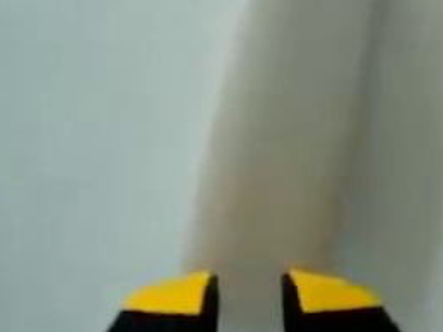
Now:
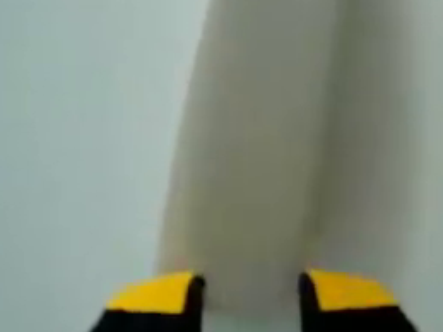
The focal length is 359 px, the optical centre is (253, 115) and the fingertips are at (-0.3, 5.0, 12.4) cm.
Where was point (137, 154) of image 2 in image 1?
[167, 161]
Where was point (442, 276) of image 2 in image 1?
out of view
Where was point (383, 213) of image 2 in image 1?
[412, 225]
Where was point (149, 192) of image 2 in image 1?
[177, 198]
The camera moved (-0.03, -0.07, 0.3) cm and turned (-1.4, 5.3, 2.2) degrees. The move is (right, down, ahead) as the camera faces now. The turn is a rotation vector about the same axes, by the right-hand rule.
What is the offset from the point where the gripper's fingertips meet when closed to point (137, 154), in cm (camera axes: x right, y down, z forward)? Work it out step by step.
Same point in image 1: (167, 161)
Lens distortion: small
Corrected for the turn = (167, 161) rotated by (1.4, -5.3, -2.2) degrees = (133, 157)
Disparity in x = 133 - 137 = -4 px, too small to triangulate
Depth by eye ~ 15.6 cm
Right of the camera ~ -5.2 cm
Down from the camera ~ 1.8 cm
From the fingertips = (right, down, depth) - fingertips = (-5.2, 1.8, 15.6) - (-0.3, 5.0, 12.4) = (-4.9, -3.2, 3.2) cm
Between the fingers? no
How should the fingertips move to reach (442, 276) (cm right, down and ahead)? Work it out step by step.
Same point in image 1: out of view, so can't triangulate
Depth by eye ~ 13.7 cm
Right of the camera ~ 8.7 cm
Down from the camera ~ 7.4 cm
From the fingertips = (right, down, depth) - fingertips = (8.7, 7.4, 13.7) - (-0.3, 5.0, 12.4) = (9.0, 2.4, 1.3) cm
Between the fingers? no
